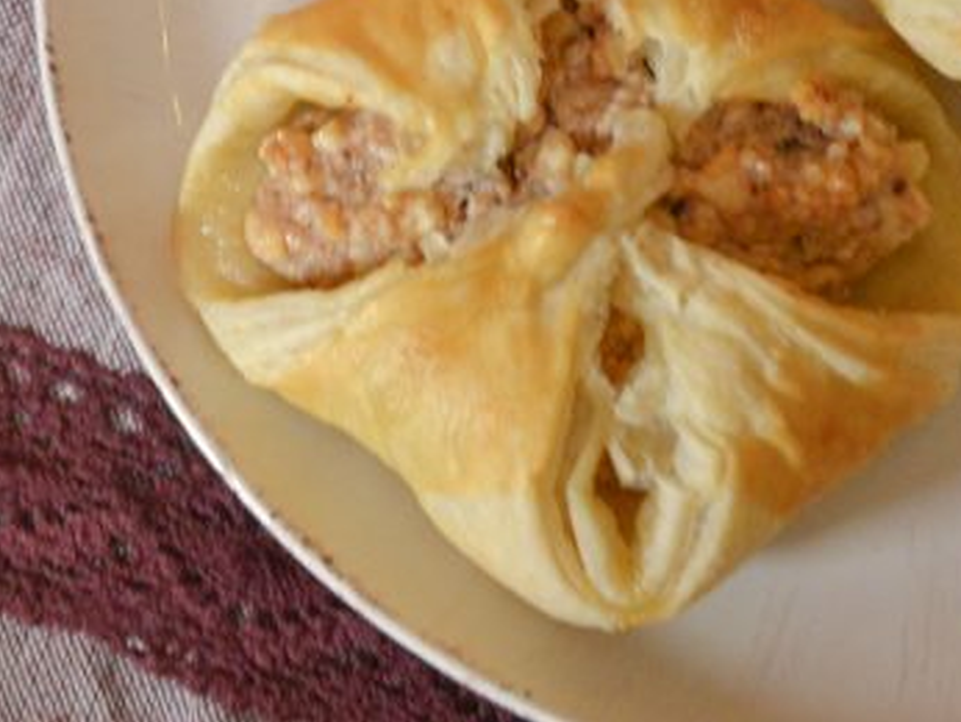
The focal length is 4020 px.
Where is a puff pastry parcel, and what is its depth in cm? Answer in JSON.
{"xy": [587, 234], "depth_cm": 45.6}
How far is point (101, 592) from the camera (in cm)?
50.1
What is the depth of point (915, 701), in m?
0.469
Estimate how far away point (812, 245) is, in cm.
46.9
